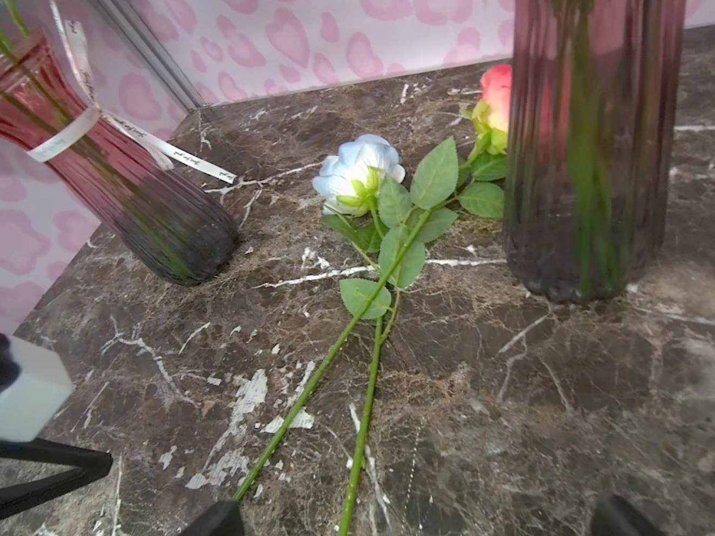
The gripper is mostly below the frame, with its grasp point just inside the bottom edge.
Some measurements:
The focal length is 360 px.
Query: Report the distance the stem located at (383, 275) lies ahead of the fingertips along the gripper's heading.
Result: The axial distance from the jaws to the stem located at (383, 275) is 9.5 inches.
Query: Which way should I jog the tool to line it up with the vase ribbon located at (161, 149), left or right?
Result: To reach the vase ribbon located at (161, 149), the hand has to go left.
Query: Operator check: the stem located at (383, 275) left or right of TCP?
Result: With respect to the fingers, the stem located at (383, 275) is located on the left.
Query: fingertips to the vase ribbon located at (161, 149), forward component along the tool axis only?
Result: Measured along the approach axis, the fingertips are short of the vase ribbon located at (161, 149) by 12.6 inches.
